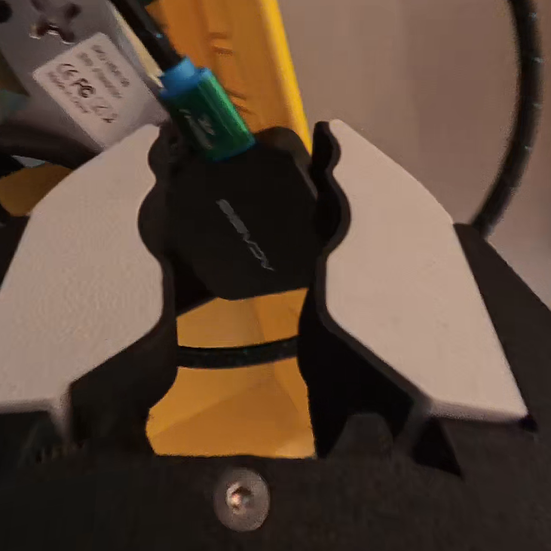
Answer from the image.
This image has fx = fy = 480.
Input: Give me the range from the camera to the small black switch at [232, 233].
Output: The distance between the lens and the small black switch at [232, 233] is 16.3 cm.
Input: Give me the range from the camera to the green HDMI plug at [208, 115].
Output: The distance between the lens and the green HDMI plug at [208, 115] is 13.0 cm.
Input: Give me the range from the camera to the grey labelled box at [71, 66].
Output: The distance between the lens and the grey labelled box at [71, 66] is 13.2 cm.
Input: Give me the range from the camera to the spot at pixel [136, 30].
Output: The distance between the lens and the spot at pixel [136, 30] is 11.6 cm.
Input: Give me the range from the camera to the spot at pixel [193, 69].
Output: The distance between the lens and the spot at pixel [193, 69] is 12.4 cm.
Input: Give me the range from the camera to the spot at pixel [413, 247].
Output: The distance between the lens and the spot at pixel [413, 247] is 9.0 cm.
